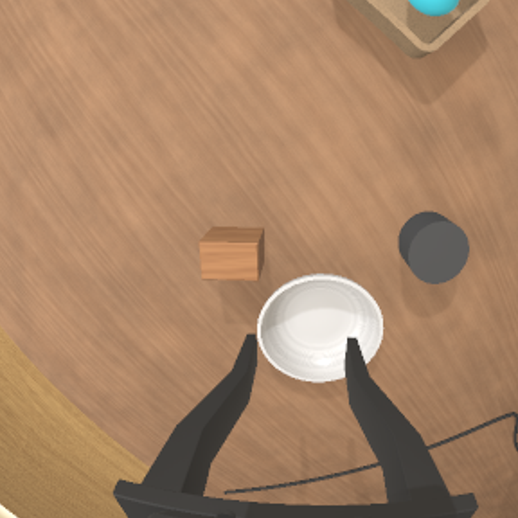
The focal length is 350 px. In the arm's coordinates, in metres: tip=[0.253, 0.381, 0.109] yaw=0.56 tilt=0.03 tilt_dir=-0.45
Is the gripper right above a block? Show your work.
Block: pixel (232, 252)
Spot straight below the gripper: (302, 254)
Error right in the image ~ -0.049 m
Error up in the image ~ 0.016 m
Image right, in the arm's axes = (cos(yaw), sin(yaw)) = (cos(0.56), sin(0.56)) = (0.847, 0.531)
Image up, in the arm's axes = (-sin(yaw), cos(yaw)) = (-0.531, 0.847)
Move = error right * image right + error up * image up = -0.049 * (0.847, 0.531) + 0.016 * (-0.531, 0.847) = (-0.050, -0.012) m
Target = tip + move = (0.253, 0.381) + (-0.050, -0.012) = (0.203, 0.369) m
Length of the move = sqrt((-0.050)**2 + (-0.012)**2) = 0.051 m
Lined up (within 0.02 m)? 0.051 >= 0.02, so no
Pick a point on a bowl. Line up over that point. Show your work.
Bowl: pixel (317, 326)
Spot straight below the gripper: (302, 254)
Error right in the image ~ 0.015 m
Error up in the image ~ -0.065 m
Image right, in the arm's axes = (cos(yaw), sin(yaw)) = (cos(0.56), sin(0.56)) = (0.847, 0.531)
Image up, in the arm's axes = (-sin(yaw), cos(yaw)) = (-0.531, 0.847)
Move = error right * image right + error up * image up = 0.015 * (0.847, 0.531) + (-0.065) * (-0.531, 0.847) = (0.047, -0.047) m
Target = tip + move = (0.253, 0.381) + (0.047, -0.047) = (0.300, 0.334) m
Length of the move = sqrt(0.047**2 + (-0.047)**2) = 0.066 m
Lined up before the move (within 0.02 m)? 0.066 >= 0.02, so no
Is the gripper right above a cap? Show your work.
Cap: pixel (434, 247)
Spot straight below the gripper: (302, 254)
Error right in the image ~ 0.097 m
Error up in the image ~ 0.022 m
Image right, in the arm's axes = (cos(yaw), sin(yaw)) = (cos(0.56), sin(0.56)) = (0.847, 0.531)
Image up, in the arm's axes = (-sin(yaw), cos(yaw)) = (-0.531, 0.847)
Move = error right * image right + error up * image up = 0.097 * (0.847, 0.531) + 0.022 * (-0.531, 0.847) = (0.070, 0.070) m
Target = tip + move = (0.253, 0.381) + (0.070, 0.070) = (0.323, 0.451) m
Length of the move = sqrt(0.070**2 + 0.070**2) = 0.099 m
Lined up (within 0.02 m)? 0.099 >= 0.02, so no
